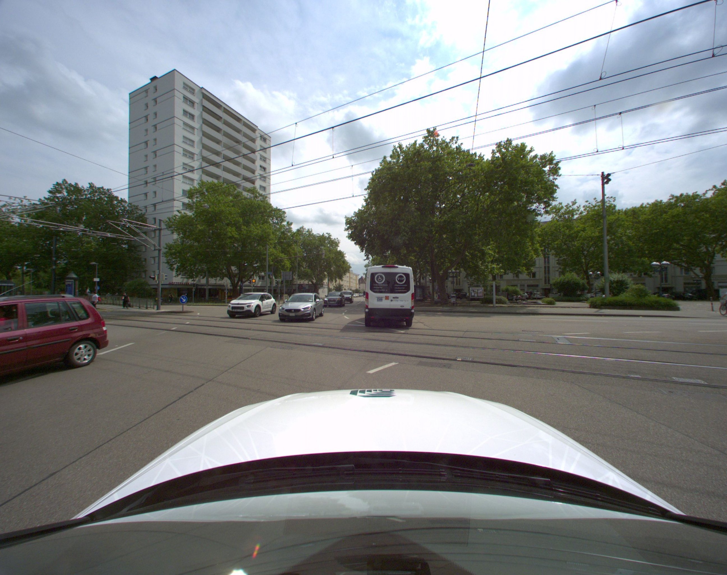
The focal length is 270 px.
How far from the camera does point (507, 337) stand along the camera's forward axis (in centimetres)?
845

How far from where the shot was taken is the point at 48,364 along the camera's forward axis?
5221 millimetres

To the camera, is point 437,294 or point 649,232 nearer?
point 437,294

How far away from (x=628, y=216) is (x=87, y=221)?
90.1 m

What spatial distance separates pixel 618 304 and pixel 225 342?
28.1 meters

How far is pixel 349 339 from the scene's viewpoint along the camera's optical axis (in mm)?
8416

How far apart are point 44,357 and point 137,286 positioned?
54563 millimetres

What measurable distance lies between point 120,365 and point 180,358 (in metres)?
1.08

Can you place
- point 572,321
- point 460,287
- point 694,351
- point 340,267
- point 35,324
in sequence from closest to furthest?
point 35,324
point 694,351
point 572,321
point 340,267
point 460,287

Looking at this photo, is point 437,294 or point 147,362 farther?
point 437,294

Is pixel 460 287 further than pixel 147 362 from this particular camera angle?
Yes

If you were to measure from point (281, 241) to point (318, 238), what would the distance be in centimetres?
1787

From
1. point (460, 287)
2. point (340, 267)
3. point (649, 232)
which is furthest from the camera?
point (460, 287)

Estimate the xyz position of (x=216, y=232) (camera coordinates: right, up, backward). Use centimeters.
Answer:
(-2527, 884, -4524)

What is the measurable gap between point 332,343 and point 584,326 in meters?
11.1

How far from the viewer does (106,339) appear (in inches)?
246

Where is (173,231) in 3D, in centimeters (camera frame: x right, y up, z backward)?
(-3591, 986, -4995)

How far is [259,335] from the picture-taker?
933cm

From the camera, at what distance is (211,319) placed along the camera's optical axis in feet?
50.5

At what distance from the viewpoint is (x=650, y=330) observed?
395 inches

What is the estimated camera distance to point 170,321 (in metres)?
14.6

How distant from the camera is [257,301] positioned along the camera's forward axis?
16510 millimetres

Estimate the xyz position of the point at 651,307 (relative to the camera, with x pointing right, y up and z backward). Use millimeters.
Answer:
(21966, -1679, -21097)
